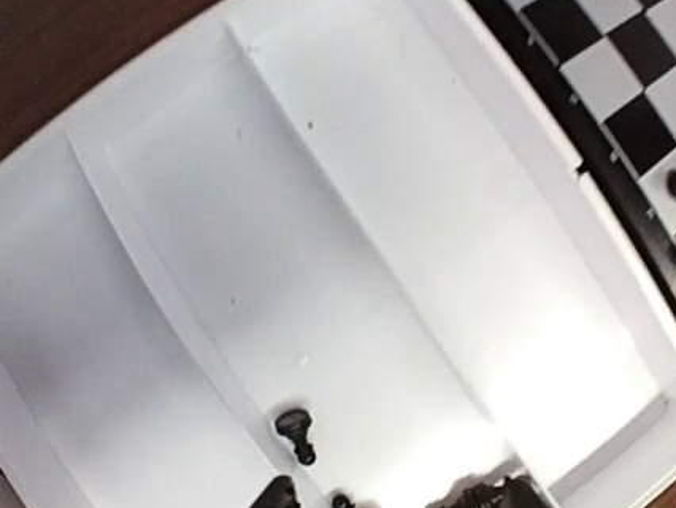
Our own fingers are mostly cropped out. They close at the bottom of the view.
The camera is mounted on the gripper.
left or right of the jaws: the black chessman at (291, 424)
left
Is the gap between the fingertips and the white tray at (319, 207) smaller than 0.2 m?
yes
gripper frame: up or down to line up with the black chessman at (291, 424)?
down
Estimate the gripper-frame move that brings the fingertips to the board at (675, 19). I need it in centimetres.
right by 14 cm, up by 9 cm, forward by 20 cm
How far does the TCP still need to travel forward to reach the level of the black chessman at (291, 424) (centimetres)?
9 cm
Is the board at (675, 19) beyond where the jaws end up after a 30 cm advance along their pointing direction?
no
